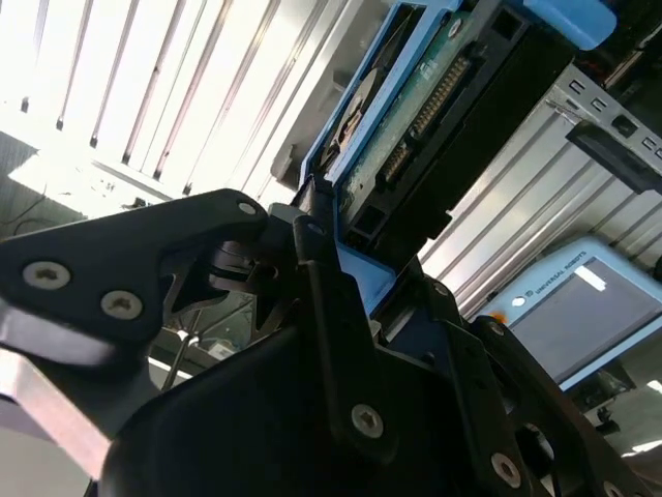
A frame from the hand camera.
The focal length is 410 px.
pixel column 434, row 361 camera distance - 97 mm
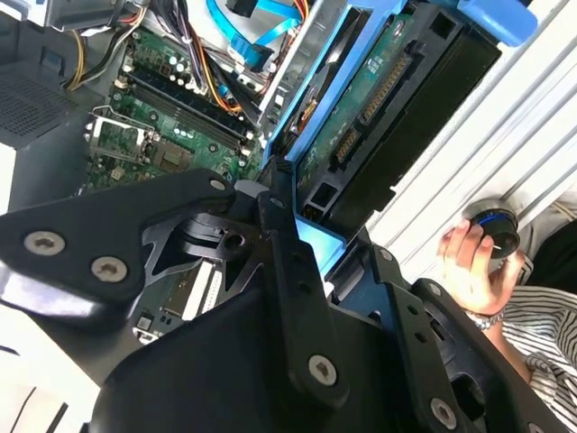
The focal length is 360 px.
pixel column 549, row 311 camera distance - 732 mm
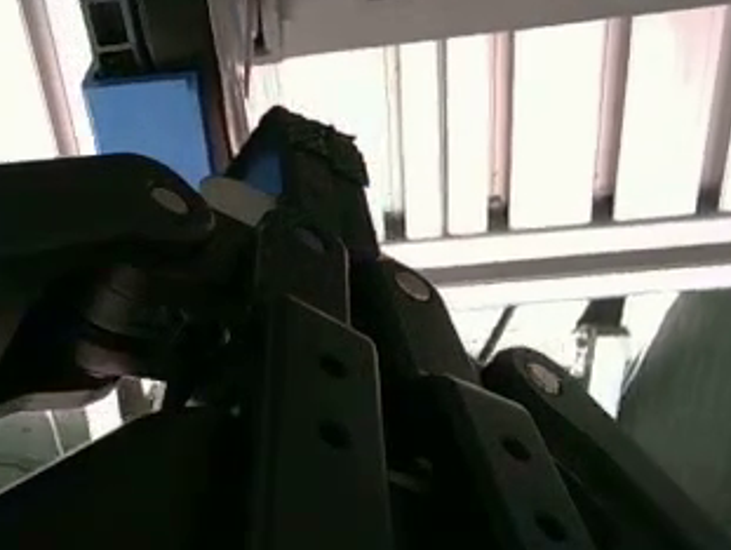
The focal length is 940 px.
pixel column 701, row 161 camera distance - 364 mm
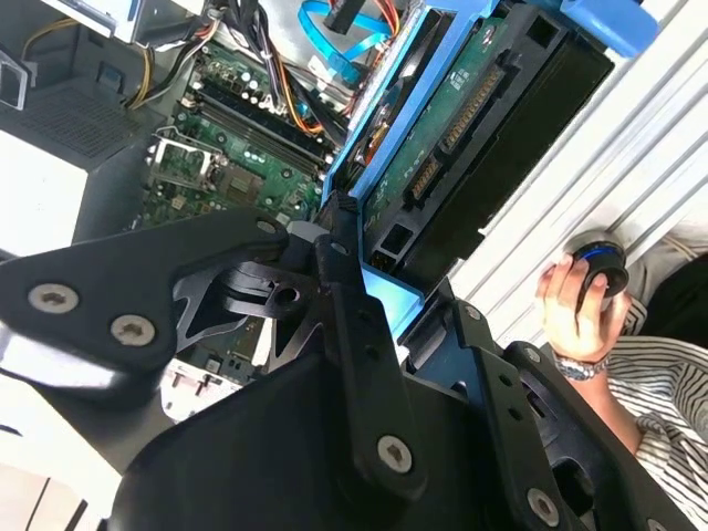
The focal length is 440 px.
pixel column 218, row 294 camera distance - 104 mm
